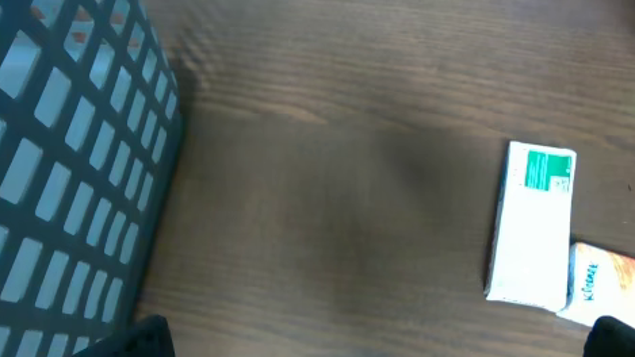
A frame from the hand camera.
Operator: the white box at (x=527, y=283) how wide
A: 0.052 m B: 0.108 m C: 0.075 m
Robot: A
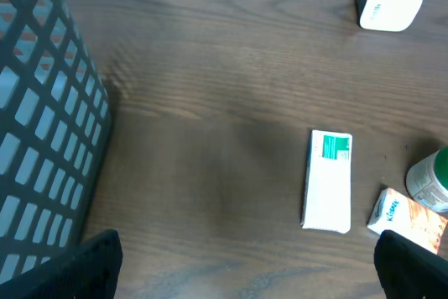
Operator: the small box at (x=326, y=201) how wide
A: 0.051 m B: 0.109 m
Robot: A
